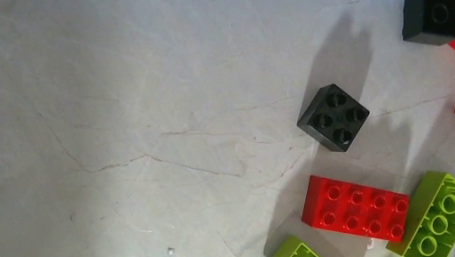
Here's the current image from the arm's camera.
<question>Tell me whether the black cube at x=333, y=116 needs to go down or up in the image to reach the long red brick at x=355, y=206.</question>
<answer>down</answer>
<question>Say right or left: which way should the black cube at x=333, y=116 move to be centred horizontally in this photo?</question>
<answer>left</answer>
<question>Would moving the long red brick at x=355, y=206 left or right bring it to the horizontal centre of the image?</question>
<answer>left</answer>
